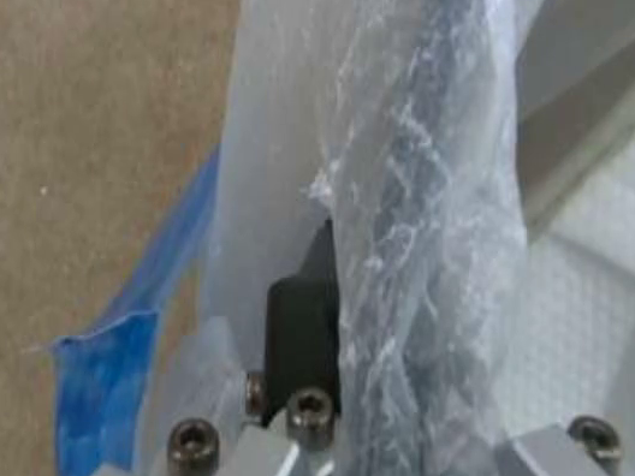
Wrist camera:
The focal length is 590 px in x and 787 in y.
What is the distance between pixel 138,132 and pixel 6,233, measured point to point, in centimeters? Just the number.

11.6

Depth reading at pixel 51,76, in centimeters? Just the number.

47.0

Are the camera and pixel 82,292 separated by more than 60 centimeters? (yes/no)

no

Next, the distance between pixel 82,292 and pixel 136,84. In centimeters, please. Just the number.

13.6

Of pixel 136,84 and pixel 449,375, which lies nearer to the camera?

pixel 449,375

